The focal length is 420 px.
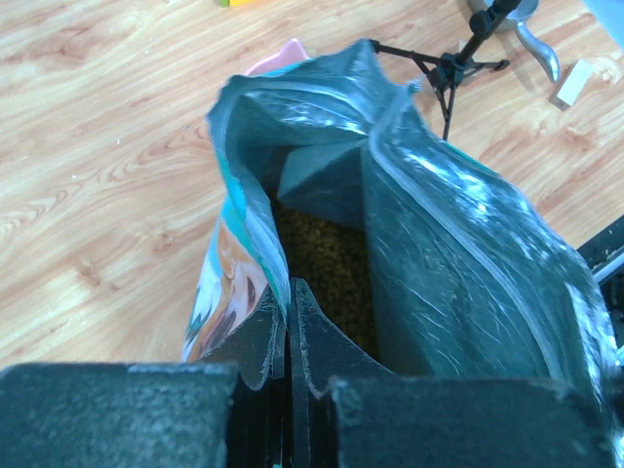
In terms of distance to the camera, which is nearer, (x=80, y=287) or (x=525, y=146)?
(x=80, y=287)

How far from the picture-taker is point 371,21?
1.900 ft

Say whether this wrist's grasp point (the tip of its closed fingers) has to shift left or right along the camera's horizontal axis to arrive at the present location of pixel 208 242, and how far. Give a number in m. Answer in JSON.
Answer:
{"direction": "left", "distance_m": 0.111}

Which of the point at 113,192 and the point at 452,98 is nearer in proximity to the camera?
the point at 113,192

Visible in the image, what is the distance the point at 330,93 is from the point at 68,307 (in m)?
0.42

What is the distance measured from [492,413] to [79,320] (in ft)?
1.61

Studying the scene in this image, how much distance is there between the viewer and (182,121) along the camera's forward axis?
0.51 meters

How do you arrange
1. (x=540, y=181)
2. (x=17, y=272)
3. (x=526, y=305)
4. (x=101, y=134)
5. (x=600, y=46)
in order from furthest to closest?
(x=600, y=46) > (x=540, y=181) > (x=101, y=134) > (x=17, y=272) > (x=526, y=305)

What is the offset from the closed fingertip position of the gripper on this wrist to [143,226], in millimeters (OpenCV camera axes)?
(-183, -27, 322)

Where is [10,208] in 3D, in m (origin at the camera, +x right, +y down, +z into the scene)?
(-0.338, -0.029, 0.452)

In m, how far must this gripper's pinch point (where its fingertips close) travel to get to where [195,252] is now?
0.35

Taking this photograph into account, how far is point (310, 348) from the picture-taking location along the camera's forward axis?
86 mm

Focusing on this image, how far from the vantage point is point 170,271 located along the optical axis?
464 millimetres

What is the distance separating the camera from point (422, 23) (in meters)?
0.59

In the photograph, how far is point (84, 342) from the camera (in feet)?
1.42

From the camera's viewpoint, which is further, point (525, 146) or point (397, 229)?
point (525, 146)

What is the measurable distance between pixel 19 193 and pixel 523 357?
0.52m

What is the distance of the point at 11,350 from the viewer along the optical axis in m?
0.42

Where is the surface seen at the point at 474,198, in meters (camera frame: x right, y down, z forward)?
(0.051, -0.011, 0.136)

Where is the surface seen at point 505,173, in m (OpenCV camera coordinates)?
(0.249, -0.079, 0.555)

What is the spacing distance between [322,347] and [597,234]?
1.958 feet

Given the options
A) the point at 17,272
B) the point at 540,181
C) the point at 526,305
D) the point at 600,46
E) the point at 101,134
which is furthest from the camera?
the point at 600,46

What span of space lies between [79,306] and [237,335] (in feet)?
1.40

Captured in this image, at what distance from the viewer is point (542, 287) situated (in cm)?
12.8

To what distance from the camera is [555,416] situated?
0.03 metres

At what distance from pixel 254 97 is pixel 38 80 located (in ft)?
1.64

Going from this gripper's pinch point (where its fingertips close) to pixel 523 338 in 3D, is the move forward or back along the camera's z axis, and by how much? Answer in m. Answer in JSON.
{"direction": "back", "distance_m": 0.022}
